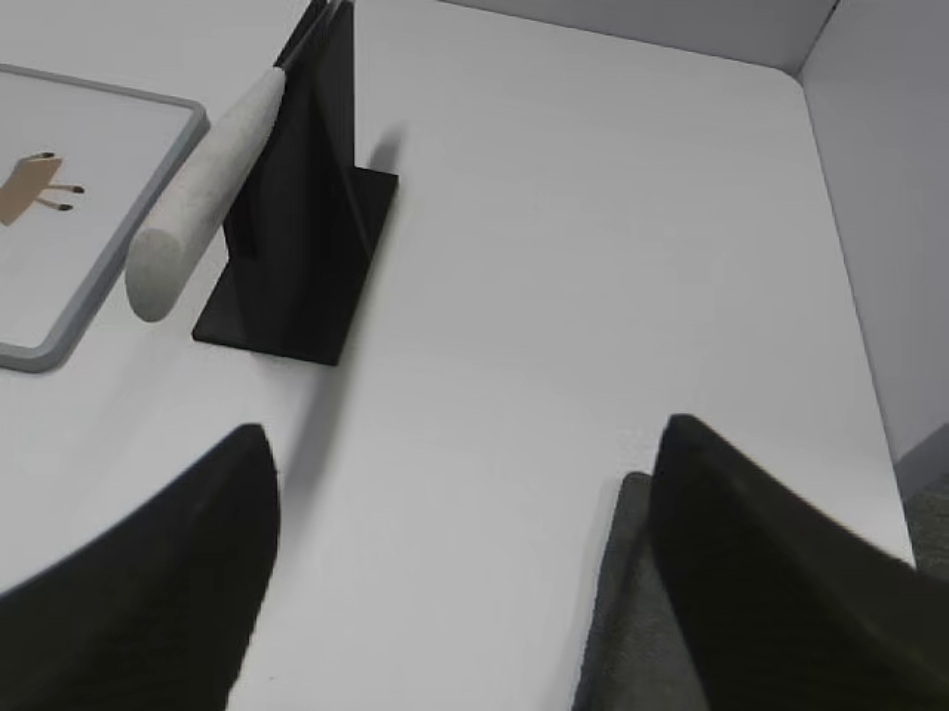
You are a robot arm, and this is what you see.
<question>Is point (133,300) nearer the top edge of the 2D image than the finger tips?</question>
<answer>yes</answer>
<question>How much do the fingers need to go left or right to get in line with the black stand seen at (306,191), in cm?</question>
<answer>7.8 cm to the left</answer>
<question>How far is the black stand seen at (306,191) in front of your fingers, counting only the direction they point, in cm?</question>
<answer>26.8 cm</answer>
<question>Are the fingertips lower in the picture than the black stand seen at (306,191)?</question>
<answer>yes</answer>
